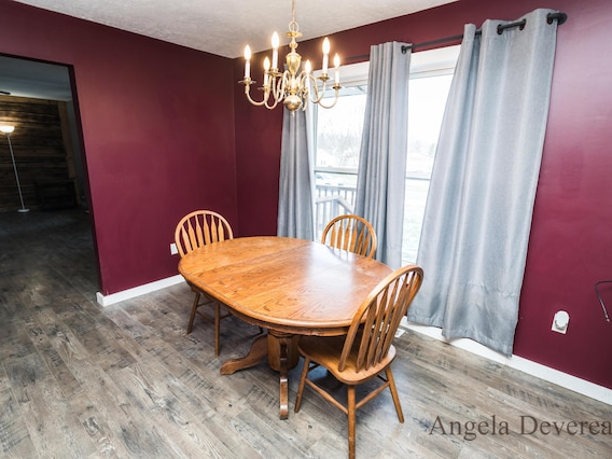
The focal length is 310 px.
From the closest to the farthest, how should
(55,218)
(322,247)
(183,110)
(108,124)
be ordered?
(322,247) → (108,124) → (183,110) → (55,218)

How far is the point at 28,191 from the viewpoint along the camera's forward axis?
6.89 meters

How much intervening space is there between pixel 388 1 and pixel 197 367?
2.70 metres

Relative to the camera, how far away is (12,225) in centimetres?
557

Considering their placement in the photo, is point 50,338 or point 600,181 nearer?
point 600,181

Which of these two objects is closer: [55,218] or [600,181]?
[600,181]

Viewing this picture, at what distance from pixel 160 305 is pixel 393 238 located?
2.16 m

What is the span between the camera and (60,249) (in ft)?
14.2

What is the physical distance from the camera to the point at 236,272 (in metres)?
1.77

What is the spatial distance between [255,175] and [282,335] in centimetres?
233

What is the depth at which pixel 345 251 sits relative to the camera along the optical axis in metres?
2.14

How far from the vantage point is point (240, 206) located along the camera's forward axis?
3787 millimetres

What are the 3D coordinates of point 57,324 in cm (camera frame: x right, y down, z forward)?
(-198, 76, 251)

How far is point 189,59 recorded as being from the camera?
10.1 ft

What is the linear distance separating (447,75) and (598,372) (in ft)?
6.95

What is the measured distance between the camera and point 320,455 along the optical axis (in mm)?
1465

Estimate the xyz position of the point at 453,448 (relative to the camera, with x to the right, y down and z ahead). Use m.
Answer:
(0.71, 1.06, 1.51)

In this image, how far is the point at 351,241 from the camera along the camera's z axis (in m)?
2.33

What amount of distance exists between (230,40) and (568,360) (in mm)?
3516

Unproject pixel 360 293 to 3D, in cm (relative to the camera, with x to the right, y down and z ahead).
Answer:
(26, 31, 151)

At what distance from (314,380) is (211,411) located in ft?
1.99

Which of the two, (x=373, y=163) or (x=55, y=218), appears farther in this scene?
(x=55, y=218)

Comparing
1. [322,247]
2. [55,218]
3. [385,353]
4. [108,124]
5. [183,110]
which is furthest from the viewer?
[55,218]
